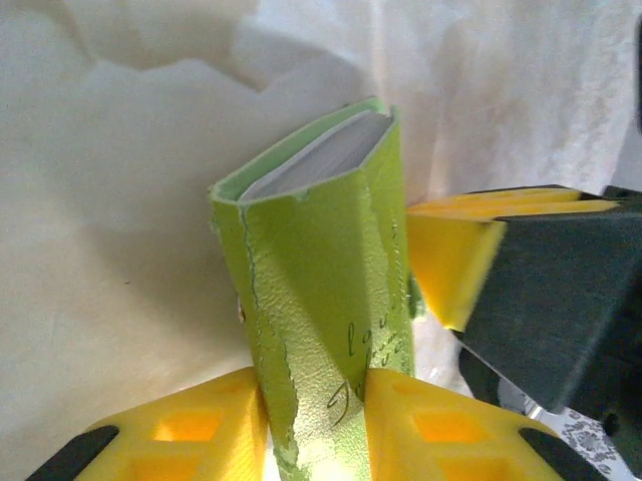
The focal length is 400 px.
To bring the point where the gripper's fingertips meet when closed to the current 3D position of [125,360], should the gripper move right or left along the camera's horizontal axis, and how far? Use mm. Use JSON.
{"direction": "left", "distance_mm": 41}

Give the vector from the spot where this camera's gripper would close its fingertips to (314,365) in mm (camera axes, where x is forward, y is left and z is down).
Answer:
(-13, 1, -9)

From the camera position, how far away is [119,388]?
0.273 ft

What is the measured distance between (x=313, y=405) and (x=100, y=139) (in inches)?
2.60

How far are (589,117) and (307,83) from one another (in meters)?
0.325

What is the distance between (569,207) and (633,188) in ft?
1.844

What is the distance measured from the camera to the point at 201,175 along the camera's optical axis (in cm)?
8.4

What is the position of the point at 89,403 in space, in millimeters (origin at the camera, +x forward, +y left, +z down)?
(79, 46, 32)

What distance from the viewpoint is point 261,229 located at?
2.64 inches

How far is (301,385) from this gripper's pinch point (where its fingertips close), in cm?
1.5

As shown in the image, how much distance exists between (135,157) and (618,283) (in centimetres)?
11.3

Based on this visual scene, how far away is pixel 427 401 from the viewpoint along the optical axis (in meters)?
0.073

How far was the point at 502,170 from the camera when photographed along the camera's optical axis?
20.9 cm

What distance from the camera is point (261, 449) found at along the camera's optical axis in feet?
0.271

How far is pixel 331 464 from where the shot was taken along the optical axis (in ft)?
0.304

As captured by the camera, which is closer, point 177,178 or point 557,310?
point 177,178

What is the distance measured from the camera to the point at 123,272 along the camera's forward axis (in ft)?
0.253

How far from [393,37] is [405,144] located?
0.035m

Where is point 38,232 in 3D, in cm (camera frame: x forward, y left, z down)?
(6.5, 4.6, -0.2)

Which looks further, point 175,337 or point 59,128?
point 175,337

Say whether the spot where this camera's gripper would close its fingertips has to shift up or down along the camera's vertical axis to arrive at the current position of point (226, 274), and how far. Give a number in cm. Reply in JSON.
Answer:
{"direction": "up", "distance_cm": 2.7}

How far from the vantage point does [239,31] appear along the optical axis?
8.0 centimetres

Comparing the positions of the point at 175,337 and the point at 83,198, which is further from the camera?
the point at 175,337

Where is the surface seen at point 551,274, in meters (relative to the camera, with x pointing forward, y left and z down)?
(0.100, -0.061, 0.008)

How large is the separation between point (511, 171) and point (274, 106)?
0.574ft
